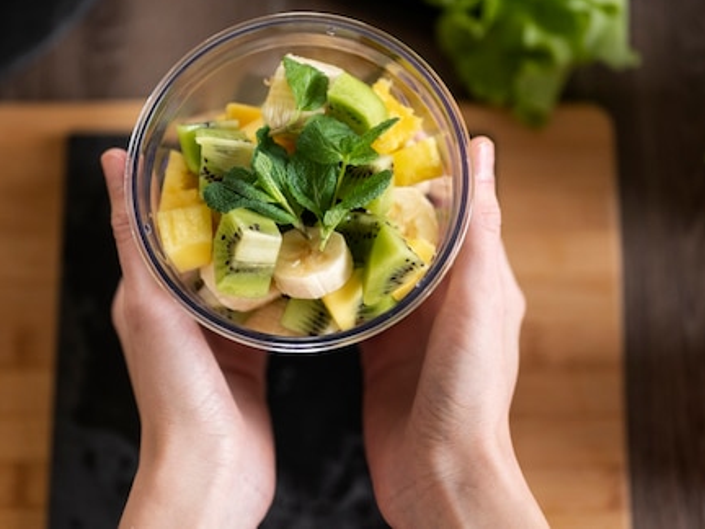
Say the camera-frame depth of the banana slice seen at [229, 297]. 21.0 inches
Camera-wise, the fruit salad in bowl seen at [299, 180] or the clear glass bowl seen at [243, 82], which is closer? the fruit salad in bowl
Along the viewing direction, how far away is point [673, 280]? 26.9 inches
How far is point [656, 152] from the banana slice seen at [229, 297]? 9.8 inches
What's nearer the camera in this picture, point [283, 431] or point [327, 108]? point [327, 108]
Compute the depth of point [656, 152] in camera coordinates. 27.4 inches
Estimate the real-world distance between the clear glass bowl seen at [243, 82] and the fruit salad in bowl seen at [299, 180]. 3.8 inches
